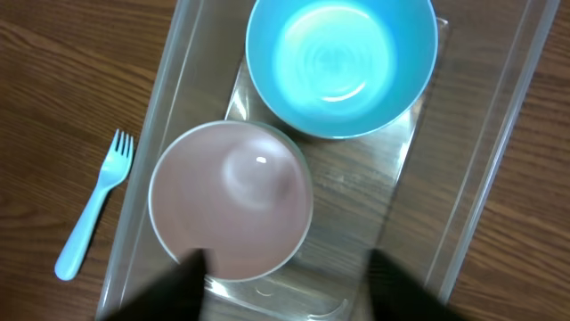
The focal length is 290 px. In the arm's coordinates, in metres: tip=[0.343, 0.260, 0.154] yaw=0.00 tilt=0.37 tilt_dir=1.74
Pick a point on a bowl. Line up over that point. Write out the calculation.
Bowl: at (341, 53)
Going straight down, the gripper lands at: (288, 228)
Error right in the image ≈ 0.035 m
Error up in the image ≈ 0.108 m
Image right, in the arm's axes = (cos(yaw), sin(yaw)) = (cos(0.00), sin(0.00)) = (1.000, 0.000)
Image up, in the arm's axes = (-sin(yaw), cos(yaw)) = (0.000, 1.000)
Move = error right × image right + error up × image up = 0.035 × (1.000, 0.000) + 0.108 × (0.000, 1.000) = (0.035, 0.108) m
Target = tip + move = (0.343, 0.260) + (0.035, 0.108) = (0.378, 0.368) m
Distance to move = √(0.035² + 0.108²) = 0.114 m
Already lined up (within 0.02 m)? 0.114 ≥ 0.02, so no
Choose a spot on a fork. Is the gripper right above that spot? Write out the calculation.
Fork: at (118, 161)
Going straight down, the gripper lands at: (288, 228)
Error right in the image ≈ -0.163 m
Error up in the image ≈ 0.021 m
Image right, in the arm's axes = (cos(yaw), sin(yaw)) = (cos(0.00), sin(0.00)) = (1.000, 0.000)
Image up, in the arm's axes = (-sin(yaw), cos(yaw)) = (0.000, 1.000)
Move = error right × image right + error up × image up = -0.163 × (1.000, 0.000) + 0.021 × (0.000, 1.000) = (-0.163, 0.021) m
Target = tip + move = (0.343, 0.260) + (-0.163, 0.021) = (0.180, 0.281) m
Distance to move = √((-0.163)² + 0.021²) = 0.164 m
Lined up (within 0.02 m)? 0.164 ≥ 0.02, so no
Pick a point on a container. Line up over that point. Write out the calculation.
Container: at (403, 178)
Going straight down, the gripper lands at: (288, 228)
Error right in the image ≈ 0.092 m
Error up in the image ≈ 0.009 m
Image right, in the arm's axes = (cos(yaw), sin(yaw)) = (cos(0.00), sin(0.00)) = (1.000, 0.000)
Image up, in the arm's axes = (-sin(yaw), cos(yaw)) = (0.000, 1.000)
Move = error right × image right + error up × image up = 0.092 × (1.000, 0.000) + 0.009 × (0.000, 1.000) = (0.092, 0.009) m
Target = tip + move = (0.343, 0.260) + (0.092, 0.009) = (0.435, 0.269) m
Distance to move = √(0.092² + 0.009²) = 0.092 m
Already lined up (within 0.02 m)? 0.092 ≥ 0.02, so no
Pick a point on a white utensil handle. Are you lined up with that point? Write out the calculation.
White utensil handle: at (68, 264)
Going straight down, the gripper lands at: (288, 228)
Error right in the image ≈ -0.218 m
Error up in the image ≈ -0.078 m
Image right, in the arm's axes = (cos(yaw), sin(yaw)) = (cos(0.00), sin(0.00)) = (1.000, 0.000)
Image up, in the arm's axes = (-sin(yaw), cos(yaw)) = (0.000, 1.000)
Move = error right × image right + error up × image up = -0.218 × (1.000, 0.000) + (-0.078) × (0.000, 1.000) = (-0.218, -0.078) m
Target = tip + move = (0.343, 0.260) + (-0.218, -0.078) = (0.125, 0.182) m
Distance to move = √((-0.218)² + (-0.078)²) = 0.232 m
Lined up (within 0.02 m)? 0.232 ≥ 0.02, so no
